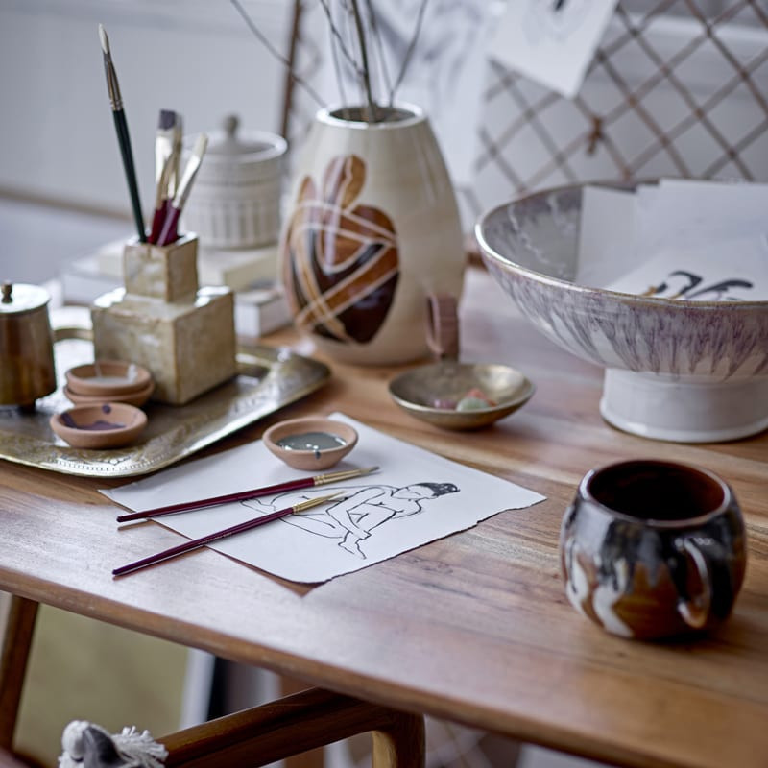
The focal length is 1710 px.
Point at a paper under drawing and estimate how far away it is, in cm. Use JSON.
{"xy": [336, 525], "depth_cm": 107.9}
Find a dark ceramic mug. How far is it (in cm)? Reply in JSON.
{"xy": [652, 548], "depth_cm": 93.8}
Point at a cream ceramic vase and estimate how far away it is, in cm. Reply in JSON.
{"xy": [370, 236], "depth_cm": 127.3}
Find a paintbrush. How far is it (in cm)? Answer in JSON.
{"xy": [248, 493], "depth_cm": 110.7}
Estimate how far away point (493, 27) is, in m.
1.53
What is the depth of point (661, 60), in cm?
151.6
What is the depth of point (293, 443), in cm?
116.7
